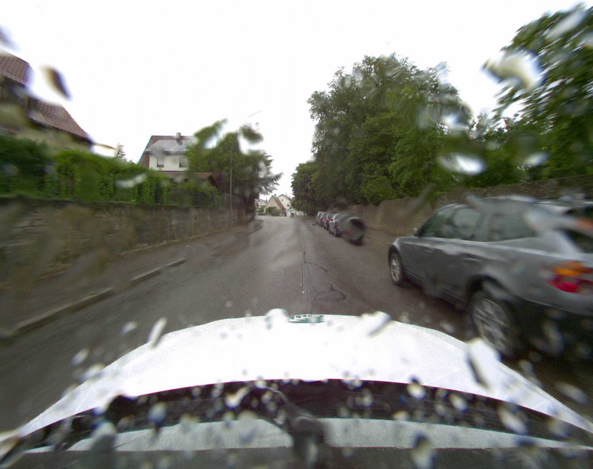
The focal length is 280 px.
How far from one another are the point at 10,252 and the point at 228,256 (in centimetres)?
543

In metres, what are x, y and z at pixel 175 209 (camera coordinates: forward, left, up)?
(13.15, 5.74, 1.18)

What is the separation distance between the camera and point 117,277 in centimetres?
656

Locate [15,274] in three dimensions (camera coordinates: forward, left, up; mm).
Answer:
(5772, 5703, -782)

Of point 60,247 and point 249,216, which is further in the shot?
point 249,216

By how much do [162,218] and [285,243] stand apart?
552 cm

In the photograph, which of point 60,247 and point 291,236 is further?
point 291,236

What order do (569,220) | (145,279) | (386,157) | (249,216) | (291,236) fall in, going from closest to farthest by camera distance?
1. (569,220)
2. (145,279)
3. (291,236)
4. (386,157)
5. (249,216)

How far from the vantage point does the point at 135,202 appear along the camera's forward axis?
1007cm

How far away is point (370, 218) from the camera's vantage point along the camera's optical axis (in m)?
24.5

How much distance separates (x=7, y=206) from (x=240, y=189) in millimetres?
25829

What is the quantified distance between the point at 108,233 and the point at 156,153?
2693 cm

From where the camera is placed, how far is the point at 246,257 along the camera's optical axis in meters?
9.80

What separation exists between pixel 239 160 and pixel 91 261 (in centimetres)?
1886

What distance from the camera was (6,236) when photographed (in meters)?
5.55

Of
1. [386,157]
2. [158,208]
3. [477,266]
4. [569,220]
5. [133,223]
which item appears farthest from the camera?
[386,157]

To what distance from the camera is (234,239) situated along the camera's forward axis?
15482 millimetres

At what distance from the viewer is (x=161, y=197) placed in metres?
12.2

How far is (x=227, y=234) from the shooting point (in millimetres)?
17873

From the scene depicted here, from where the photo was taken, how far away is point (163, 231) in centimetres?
1184

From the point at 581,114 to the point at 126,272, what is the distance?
10.8 meters

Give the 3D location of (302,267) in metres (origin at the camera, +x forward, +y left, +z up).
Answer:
(7.76, -0.15, -0.87)

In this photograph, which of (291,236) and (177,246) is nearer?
(177,246)
